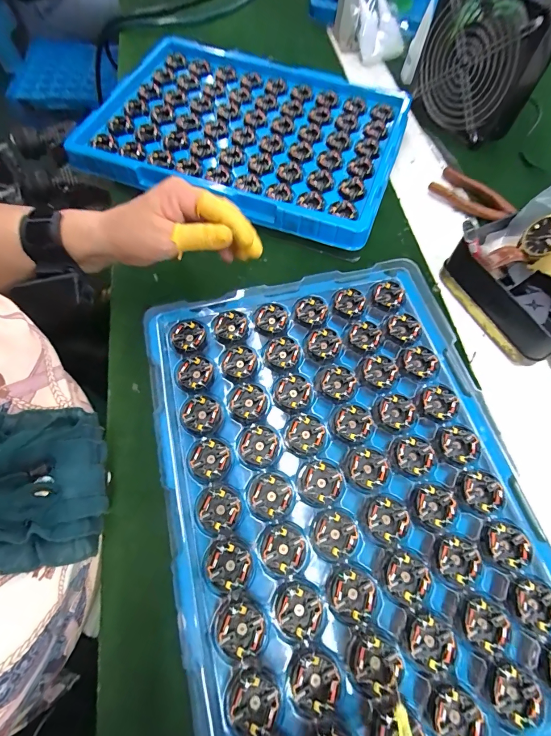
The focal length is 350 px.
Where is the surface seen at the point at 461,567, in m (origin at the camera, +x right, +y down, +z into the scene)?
(0.133, 0.142, 0.252)

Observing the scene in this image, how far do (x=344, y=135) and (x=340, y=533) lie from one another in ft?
1.51

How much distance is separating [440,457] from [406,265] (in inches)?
7.38

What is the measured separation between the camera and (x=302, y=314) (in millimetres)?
337

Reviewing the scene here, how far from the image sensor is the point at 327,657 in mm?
230

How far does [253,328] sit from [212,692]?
0.865ft

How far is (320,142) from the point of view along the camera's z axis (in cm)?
44.2

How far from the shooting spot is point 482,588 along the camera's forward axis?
24.7 centimetres

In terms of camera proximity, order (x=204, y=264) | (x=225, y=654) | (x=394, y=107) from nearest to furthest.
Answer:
1. (x=225, y=654)
2. (x=204, y=264)
3. (x=394, y=107)

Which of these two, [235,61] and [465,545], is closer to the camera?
[465,545]

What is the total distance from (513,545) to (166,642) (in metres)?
0.26

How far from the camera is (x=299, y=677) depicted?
0.726ft

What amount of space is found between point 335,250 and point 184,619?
1.210ft

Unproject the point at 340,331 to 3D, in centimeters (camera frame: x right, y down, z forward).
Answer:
(6.1, -3.4, 33.1)

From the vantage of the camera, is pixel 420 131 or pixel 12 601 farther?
pixel 420 131

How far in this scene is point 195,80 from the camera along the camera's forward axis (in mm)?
490

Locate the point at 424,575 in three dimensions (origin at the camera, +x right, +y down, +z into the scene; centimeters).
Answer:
(10.5, 14.6, 24.7)

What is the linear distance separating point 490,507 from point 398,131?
450 mm

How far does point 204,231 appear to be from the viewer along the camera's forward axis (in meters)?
0.29

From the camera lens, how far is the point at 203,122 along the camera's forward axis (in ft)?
1.48

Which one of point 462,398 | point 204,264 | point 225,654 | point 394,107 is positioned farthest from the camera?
point 394,107

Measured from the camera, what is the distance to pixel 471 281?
0.35 metres

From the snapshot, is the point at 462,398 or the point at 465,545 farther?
the point at 462,398
